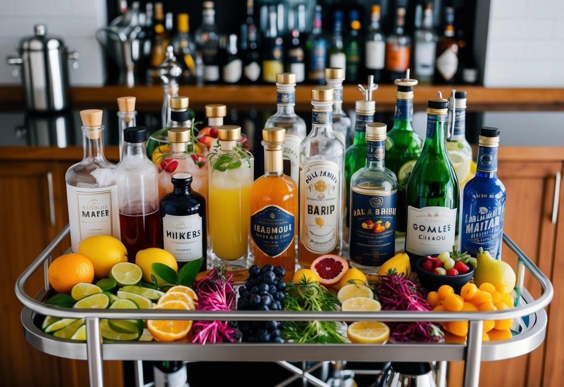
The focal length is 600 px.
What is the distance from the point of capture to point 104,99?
2504 mm

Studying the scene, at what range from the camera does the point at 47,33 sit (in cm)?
237

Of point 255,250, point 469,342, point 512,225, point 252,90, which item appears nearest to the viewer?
point 469,342

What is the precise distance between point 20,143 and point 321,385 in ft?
3.98

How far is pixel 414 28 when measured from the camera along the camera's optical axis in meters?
2.65

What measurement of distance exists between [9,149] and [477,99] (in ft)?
5.87

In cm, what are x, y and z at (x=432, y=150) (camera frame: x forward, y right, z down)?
(104, 26, -7)

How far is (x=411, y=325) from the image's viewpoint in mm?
875

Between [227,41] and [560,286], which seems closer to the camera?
[560,286]

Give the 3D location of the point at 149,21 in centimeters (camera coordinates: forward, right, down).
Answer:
(261, -57, -74)

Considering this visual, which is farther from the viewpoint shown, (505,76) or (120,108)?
(505,76)

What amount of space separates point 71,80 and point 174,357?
6.35ft

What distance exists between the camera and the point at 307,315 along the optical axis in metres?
0.81

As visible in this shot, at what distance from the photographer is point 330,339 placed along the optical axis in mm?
856

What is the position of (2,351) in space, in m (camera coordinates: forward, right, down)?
(2.11, -0.98, 0.55)

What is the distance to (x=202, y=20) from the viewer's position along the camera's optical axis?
106 inches

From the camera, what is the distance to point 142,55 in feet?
8.48

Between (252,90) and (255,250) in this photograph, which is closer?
(255,250)

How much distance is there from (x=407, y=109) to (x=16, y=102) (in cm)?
196

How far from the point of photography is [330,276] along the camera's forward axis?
102cm

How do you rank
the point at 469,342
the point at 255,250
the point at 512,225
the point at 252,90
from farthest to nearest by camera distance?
the point at 252,90, the point at 512,225, the point at 255,250, the point at 469,342

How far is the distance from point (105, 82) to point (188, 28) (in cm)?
42

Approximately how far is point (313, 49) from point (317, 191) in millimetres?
1551
